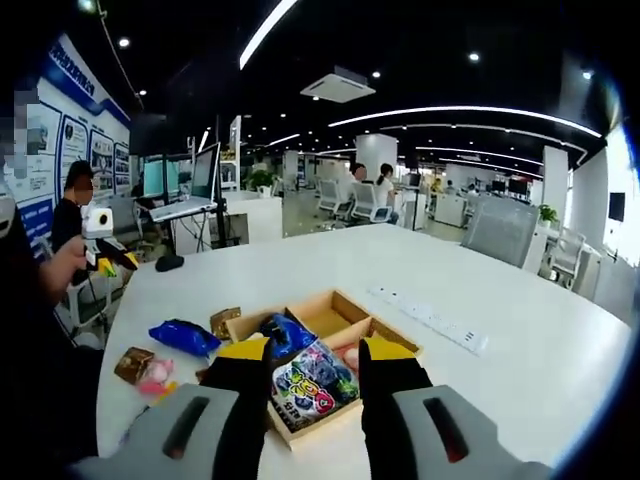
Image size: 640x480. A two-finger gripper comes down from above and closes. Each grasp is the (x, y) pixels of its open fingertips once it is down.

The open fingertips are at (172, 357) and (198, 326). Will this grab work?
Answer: Yes

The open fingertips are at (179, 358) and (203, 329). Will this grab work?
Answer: Yes

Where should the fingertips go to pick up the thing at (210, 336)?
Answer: [[196, 365], [211, 330]]

